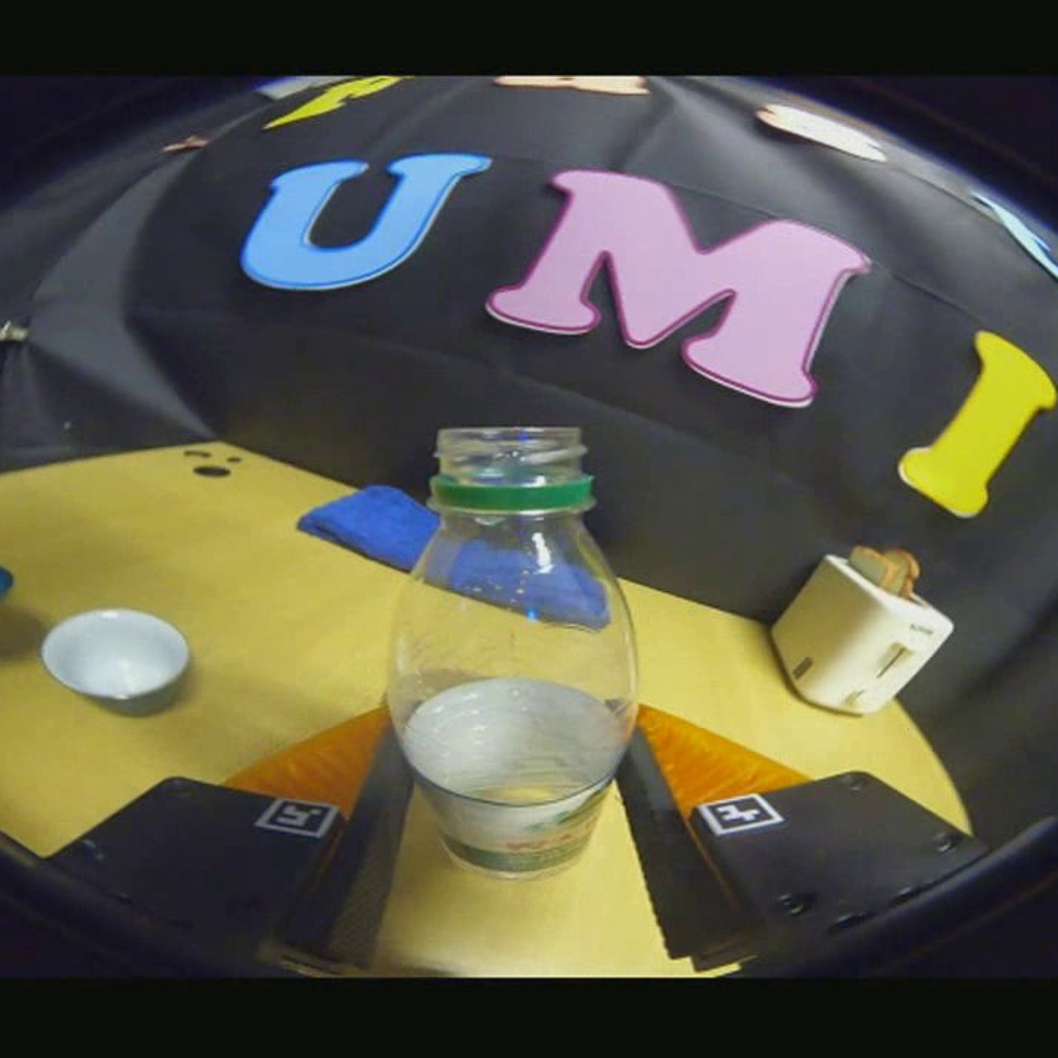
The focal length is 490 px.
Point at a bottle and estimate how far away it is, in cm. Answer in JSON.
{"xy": [512, 635], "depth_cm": 10.0}
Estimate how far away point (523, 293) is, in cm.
53.4
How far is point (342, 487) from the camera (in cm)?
69.7
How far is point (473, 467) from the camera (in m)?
0.096
